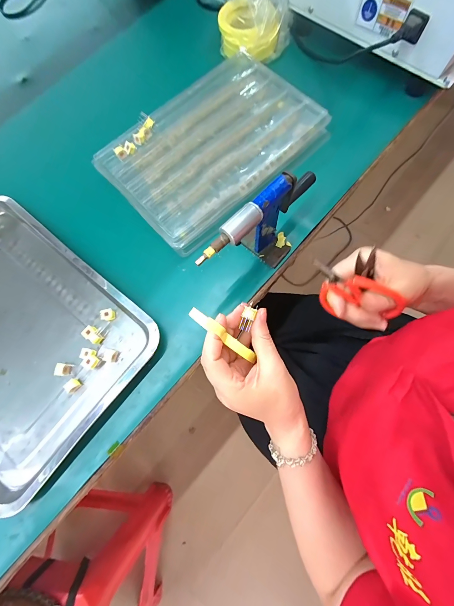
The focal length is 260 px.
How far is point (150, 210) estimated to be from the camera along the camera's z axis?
0.380 metres

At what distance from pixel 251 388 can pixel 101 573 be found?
723mm

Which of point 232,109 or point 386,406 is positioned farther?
point 232,109

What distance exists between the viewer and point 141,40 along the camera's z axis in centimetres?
53.9

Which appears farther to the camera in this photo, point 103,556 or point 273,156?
point 103,556

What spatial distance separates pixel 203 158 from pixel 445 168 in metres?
1.644

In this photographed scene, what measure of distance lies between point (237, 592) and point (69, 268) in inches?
46.73

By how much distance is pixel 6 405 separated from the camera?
0.352 meters

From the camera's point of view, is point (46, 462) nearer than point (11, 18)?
Yes

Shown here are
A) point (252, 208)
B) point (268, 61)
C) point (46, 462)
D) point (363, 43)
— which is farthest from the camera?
point (268, 61)

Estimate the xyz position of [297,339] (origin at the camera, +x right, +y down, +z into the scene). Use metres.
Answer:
(0.146, 0.075, 0.535)

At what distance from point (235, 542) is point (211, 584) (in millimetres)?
140

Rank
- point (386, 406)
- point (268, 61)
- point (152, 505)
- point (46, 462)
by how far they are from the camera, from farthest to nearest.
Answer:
1. point (152, 505)
2. point (268, 61)
3. point (46, 462)
4. point (386, 406)

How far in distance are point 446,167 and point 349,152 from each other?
1316 mm

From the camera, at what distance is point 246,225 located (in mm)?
277

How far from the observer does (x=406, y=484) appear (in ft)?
0.626

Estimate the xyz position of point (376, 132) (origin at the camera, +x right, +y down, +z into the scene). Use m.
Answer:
(0.293, -0.335, 0.511)

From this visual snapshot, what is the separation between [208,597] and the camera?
888 millimetres

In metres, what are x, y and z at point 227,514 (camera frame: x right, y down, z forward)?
(0.003, 0.801, 0.985)

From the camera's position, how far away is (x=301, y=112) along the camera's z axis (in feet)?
1.367

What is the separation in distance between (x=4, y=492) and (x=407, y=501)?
430mm

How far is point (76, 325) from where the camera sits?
1.239ft

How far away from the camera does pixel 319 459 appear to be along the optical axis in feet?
0.971
